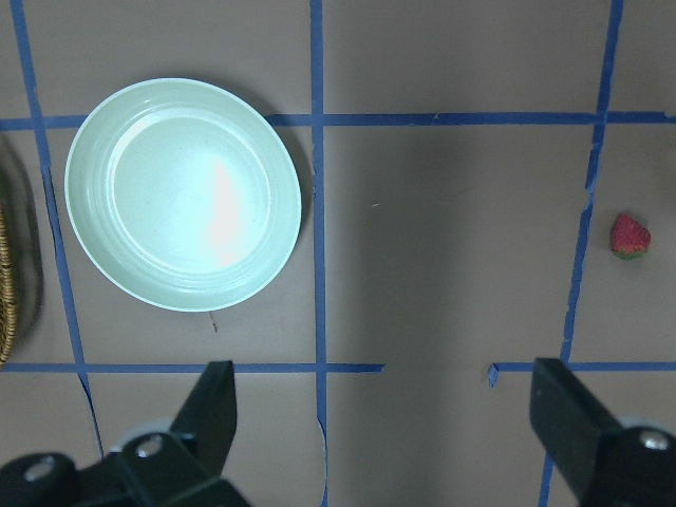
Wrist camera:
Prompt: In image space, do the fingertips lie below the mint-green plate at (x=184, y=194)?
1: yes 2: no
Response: 1

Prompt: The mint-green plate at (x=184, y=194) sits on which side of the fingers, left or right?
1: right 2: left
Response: 2

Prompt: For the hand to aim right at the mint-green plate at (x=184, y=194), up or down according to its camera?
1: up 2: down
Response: 1

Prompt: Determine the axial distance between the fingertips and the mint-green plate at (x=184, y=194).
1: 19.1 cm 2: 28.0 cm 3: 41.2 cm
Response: 2

